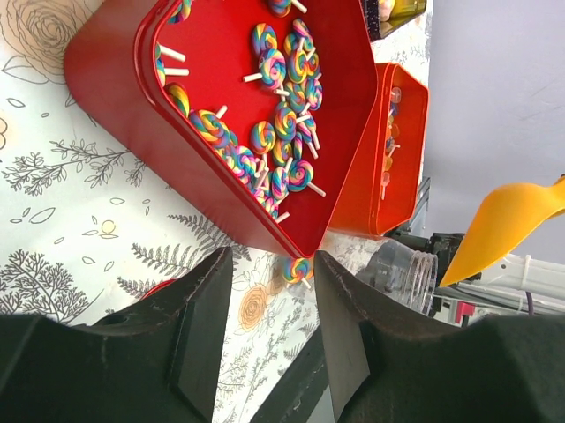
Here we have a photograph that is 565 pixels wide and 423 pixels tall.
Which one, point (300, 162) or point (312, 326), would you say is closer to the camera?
point (300, 162)

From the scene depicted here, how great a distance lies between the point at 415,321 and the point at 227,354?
0.24 meters

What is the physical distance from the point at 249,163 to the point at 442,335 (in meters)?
0.21

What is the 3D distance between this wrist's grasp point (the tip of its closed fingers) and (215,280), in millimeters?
45

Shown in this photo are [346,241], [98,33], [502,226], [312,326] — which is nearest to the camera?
[98,33]

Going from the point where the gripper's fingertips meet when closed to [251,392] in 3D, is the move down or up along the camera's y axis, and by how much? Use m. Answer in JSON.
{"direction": "down", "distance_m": 0.149}

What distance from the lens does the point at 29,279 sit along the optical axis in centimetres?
15.3

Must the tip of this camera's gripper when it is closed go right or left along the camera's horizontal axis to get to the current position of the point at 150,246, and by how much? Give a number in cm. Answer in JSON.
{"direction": "left", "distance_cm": 7.3}

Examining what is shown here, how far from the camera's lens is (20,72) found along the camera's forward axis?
0.455ft

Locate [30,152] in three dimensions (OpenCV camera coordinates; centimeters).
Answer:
(-10.4, -2.7, 14.6)

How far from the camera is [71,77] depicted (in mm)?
148

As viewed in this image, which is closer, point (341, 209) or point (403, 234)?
point (341, 209)

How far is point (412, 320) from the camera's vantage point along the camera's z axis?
7.3 cm

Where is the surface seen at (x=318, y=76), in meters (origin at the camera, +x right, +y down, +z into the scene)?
(0.039, -0.128, 0.318)

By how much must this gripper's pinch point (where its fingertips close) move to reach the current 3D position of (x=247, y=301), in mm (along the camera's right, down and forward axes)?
(-22, 57, 147)

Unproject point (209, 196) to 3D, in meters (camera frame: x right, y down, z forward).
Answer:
(-0.038, -0.010, 0.199)

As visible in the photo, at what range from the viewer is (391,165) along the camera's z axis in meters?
0.52

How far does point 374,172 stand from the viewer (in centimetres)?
35.8

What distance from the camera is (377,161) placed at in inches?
14.00

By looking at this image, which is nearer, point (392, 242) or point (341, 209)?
point (392, 242)

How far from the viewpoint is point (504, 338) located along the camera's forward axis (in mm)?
31

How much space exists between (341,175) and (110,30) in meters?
0.19

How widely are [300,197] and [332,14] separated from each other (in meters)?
0.15

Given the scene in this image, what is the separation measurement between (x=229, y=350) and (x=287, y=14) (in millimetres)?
276

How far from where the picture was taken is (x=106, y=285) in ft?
0.60

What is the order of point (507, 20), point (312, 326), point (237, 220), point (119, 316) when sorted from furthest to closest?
point (507, 20), point (312, 326), point (237, 220), point (119, 316)
